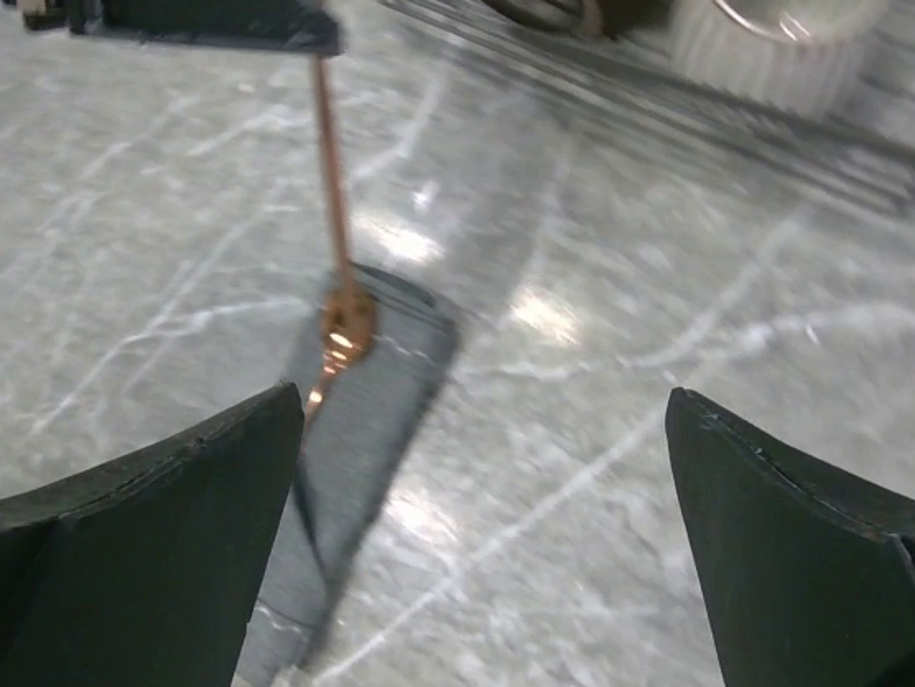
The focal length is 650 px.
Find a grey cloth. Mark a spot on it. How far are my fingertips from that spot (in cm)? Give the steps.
Where the fingertips would meet: at (479, 405), depth ≈ 14.9 cm
Grey cloth: at (367, 419), depth ≈ 41.0 cm
Ahead = object depth - fingertip depth = 41.0 - 14.9 = 26.1 cm
Right of the fingertips ≈ -8.0 cm
Down from the fingertips ≈ 4.1 cm
Distance = sqrt(ahead^2 + right^2 + down^2) = sqrt(26.1^2 + (-8.0)^2 + 4.1^2) = 27.6 cm
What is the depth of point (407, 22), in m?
0.469
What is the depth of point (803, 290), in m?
0.379
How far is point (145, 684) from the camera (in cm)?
8.8
